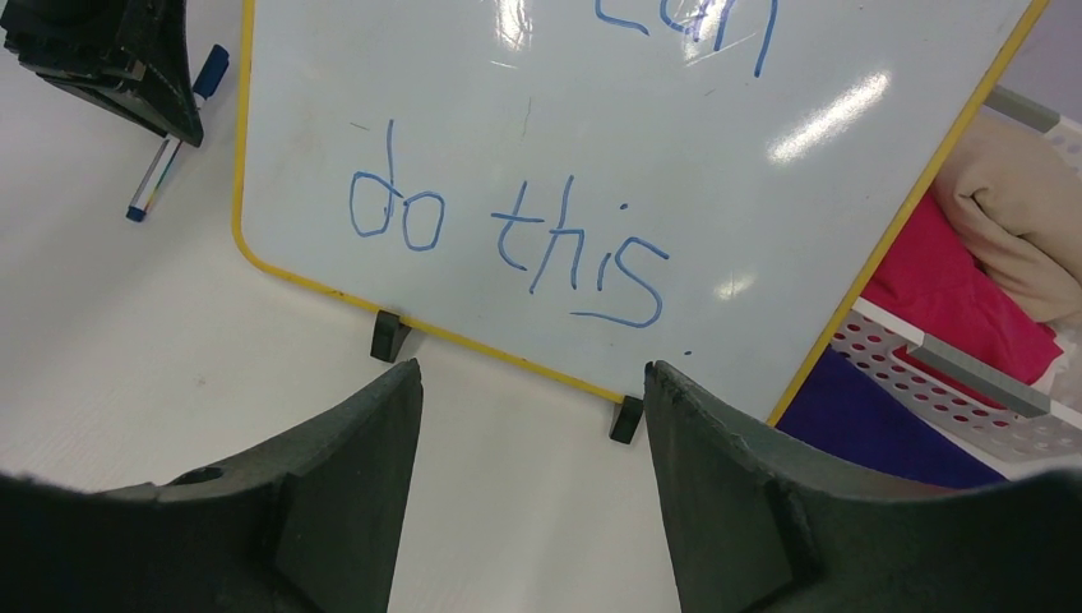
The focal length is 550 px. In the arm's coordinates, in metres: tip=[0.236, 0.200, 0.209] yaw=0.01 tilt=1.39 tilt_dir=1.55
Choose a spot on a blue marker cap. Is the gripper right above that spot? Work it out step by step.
Blue marker cap: at (216, 64)
Spot straight below the gripper: (484, 497)
Gap right in the picture ~ -0.208 m
Gap up in the picture ~ 0.282 m
Picture right, in the arm's axes = (cos(yaw), sin(yaw)) = (cos(0.01), sin(0.01)) = (1.000, 0.010)
Picture up, in the arm's axes = (-sin(yaw), cos(yaw)) = (-0.010, 1.000)
Move = gap right * picture right + gap up * picture up = -0.208 * (1.000, 0.010) + 0.282 * (-0.010, 1.000) = (-0.211, 0.280) m
Target = tip + move = (0.236, 0.200) + (-0.211, 0.280) = (0.025, 0.480) m
Length of the move = sqrt((-0.211)**2 + 0.280**2) = 0.351 m
Lined up (within 0.02 m)? 0.351 >= 0.02, so no
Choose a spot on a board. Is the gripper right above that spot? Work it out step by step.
Board: at (606, 181)
Spot straight below the gripper: (484, 497)
Gap right in the picture ~ 0.048 m
Gap up in the picture ~ 0.136 m
Picture right, in the arm's axes = (cos(yaw), sin(yaw)) = (cos(0.01), sin(0.01)) = (1.000, 0.010)
Picture up, in the arm's axes = (-sin(yaw), cos(yaw)) = (-0.010, 1.000)
Move = gap right * picture right + gap up * picture up = 0.048 * (1.000, 0.010) + 0.136 * (-0.010, 1.000) = (0.047, 0.136) m
Target = tip + move = (0.236, 0.200) + (0.047, 0.136) = (0.283, 0.336) m
Length of the move = sqrt(0.047**2 + 0.136**2) = 0.144 m
Lined up (within 0.02 m)? 0.144 >= 0.02, so no
